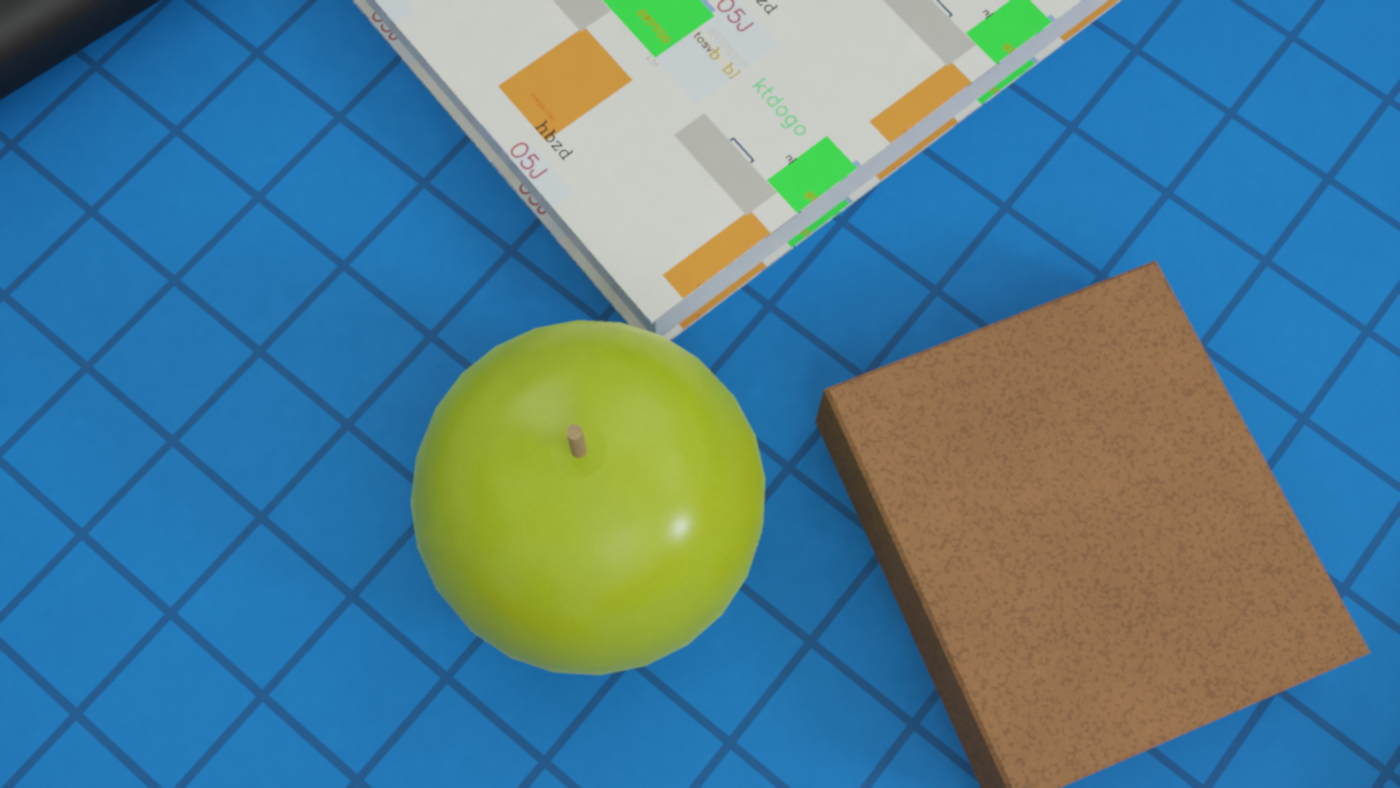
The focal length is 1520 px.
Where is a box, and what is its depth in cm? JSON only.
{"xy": [1082, 533], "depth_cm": 27.7}
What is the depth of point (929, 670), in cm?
28.8
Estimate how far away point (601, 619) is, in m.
0.246
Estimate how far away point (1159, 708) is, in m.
0.267
